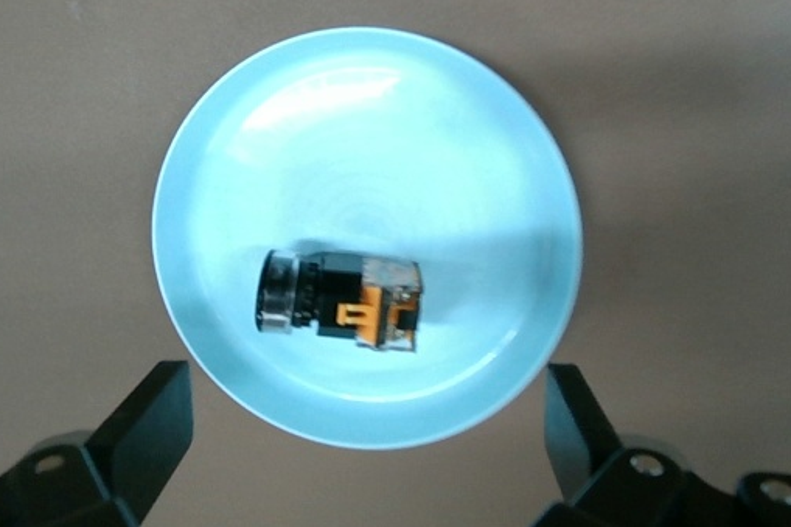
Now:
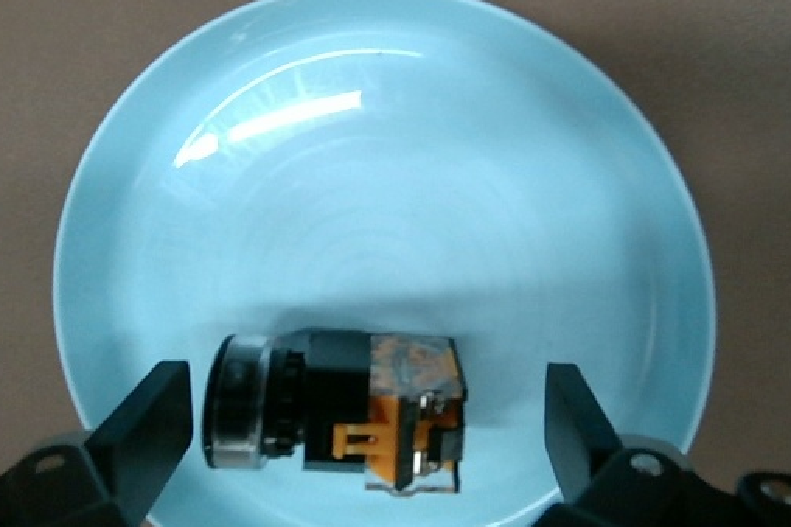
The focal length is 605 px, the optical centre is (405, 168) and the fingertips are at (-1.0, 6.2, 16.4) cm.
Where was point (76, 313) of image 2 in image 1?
[165, 237]
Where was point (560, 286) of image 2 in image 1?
[488, 234]
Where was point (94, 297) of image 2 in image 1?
[176, 226]
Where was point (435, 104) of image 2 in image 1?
[414, 107]
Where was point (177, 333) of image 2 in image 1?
[230, 253]
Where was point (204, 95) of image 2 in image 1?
[260, 92]
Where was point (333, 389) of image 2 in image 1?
[339, 282]
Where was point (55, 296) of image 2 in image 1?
[153, 224]
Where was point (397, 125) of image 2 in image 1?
[388, 119]
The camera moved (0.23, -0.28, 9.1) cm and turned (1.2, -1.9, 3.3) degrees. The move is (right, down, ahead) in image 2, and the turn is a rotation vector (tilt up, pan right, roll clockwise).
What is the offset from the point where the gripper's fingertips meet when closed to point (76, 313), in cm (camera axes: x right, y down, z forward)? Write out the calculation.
In image 1: (165, 237)
Lens distortion: small
Without the rotation = (165, 237) rotated by (-1.2, 1.9, -3.3) degrees = (192, 262)
Disparity in x = 192 - 76 = 116 px
Pixels from centre = 192 - 405 = -213 px
Depth = (focal length · move right - pixels from centre · move ahead) / disparity = (605 · 0.23 - (-213) · 9.1) / 116 = (139.15 - (-1938.3)) / 116 = 2077.45 / 116 = 17.9 cm
Right of the camera = (x - centre x) · depth / focal length = (76 - 405) · 17.9 / 605 = -9.7 cm
Down from the camera = (y - centre y) · depth / focal length = (313 - 168) · 17.9 / 605 = 4.3 cm
From the fingertips = (right, down, depth) - fingertips = (-9.7, 4.3, 17.9) - (-1.0, 6.2, 16.4) = (-8.7, -1.9, 1.5) cm
Would the fingertips close on that exact spot? no
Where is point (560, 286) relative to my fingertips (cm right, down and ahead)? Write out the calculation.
In image 1: (488, 234)
Lens distortion: small
Without the rotation = (488, 234) rotated by (-1.2, 1.9, -3.3) degrees = (513, 242)
Disparity in x = 513 - 560 = -47 px
Pixels from centre = 513 - 405 = 108 px
Depth = (focal length · move right - pixels from centre · move ahead) / disparity = (605 · 0.23 - 108 · 9.1) / (-47) = (139.15 - 982.8) / (-47) = -843.65 / (-47) = 17.9 cm
Right of the camera = (x - centre x) · depth / focal length = (560 - 405) · 17.9 / 605 = 4.6 cm
Down from the camera = (y - centre y) · depth / focal length = (286 - 168) · 17.9 / 605 = 3.5 cm
From the fingertips = (right, down, depth) - fingertips = (4.6, 3.5, 17.9) - (-1.0, 6.2, 16.4) = (5.6, -2.7, 1.5) cm
Would the fingertips close on that exact spot? no
